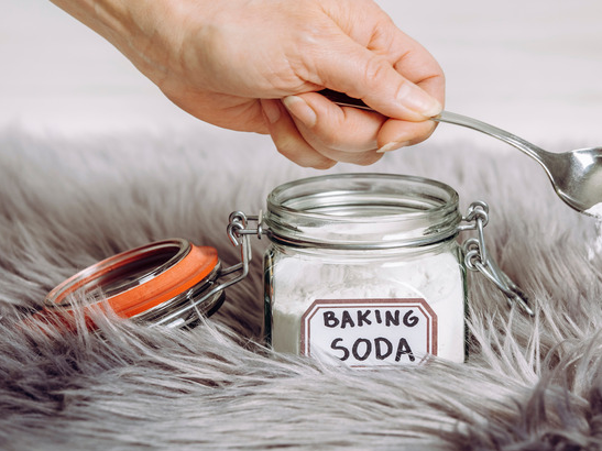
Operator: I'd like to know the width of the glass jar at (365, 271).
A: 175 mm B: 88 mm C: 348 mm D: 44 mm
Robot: B
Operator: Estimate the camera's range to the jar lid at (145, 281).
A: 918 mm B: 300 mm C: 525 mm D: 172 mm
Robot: C
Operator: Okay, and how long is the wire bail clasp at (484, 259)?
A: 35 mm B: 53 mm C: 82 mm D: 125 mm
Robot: B
